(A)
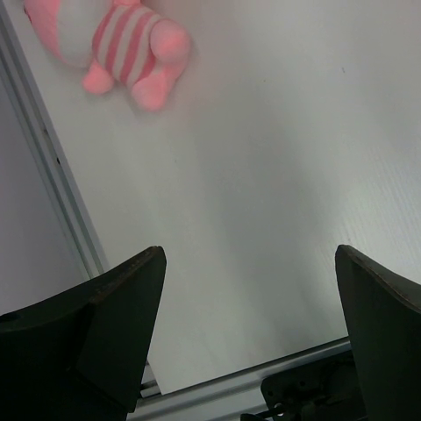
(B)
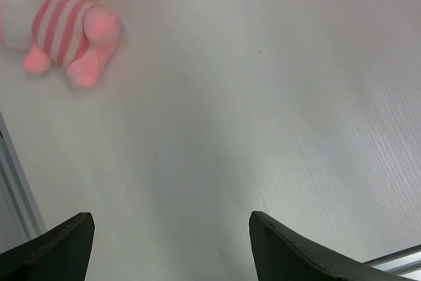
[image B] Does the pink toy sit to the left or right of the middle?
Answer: left
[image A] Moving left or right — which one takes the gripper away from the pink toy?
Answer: right
